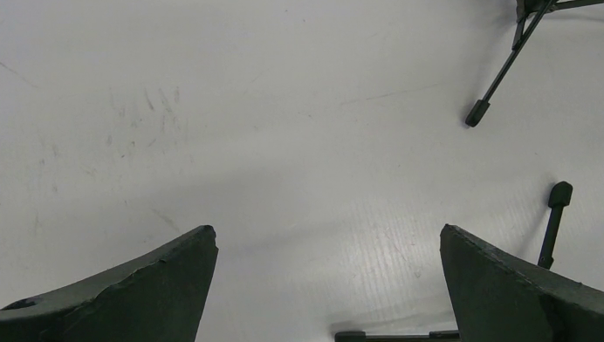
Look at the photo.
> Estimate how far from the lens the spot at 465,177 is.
It's 28.2 cm away.
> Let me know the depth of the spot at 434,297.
That's 26.4 cm.
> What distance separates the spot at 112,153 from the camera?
It's roughly 27.6 cm from the lens.
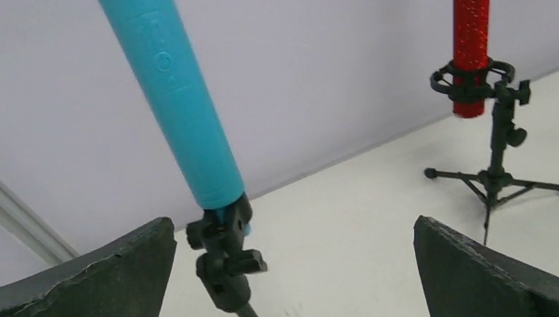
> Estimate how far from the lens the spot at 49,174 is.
It's 59.0 cm away.
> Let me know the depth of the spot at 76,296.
That's 8.3 cm.
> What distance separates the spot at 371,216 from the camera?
It's roughly 58.6 cm from the lens.
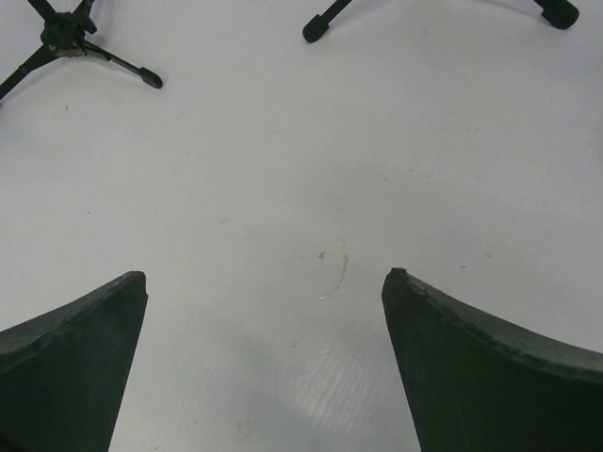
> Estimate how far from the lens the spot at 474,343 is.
It's 8.8 cm away.
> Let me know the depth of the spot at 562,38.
That's 30.6 cm.
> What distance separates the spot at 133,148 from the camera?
It's roughly 34.4 cm from the lens.
